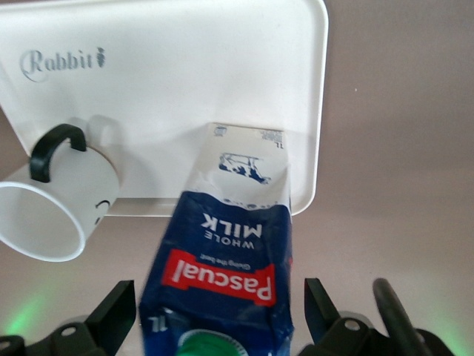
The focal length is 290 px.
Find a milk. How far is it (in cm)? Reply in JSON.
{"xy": [223, 259], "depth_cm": 14.7}
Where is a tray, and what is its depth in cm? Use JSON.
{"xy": [186, 74], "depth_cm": 25.6}
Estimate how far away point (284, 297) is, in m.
0.135
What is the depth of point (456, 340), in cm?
43.2
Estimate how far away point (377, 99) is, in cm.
25.2
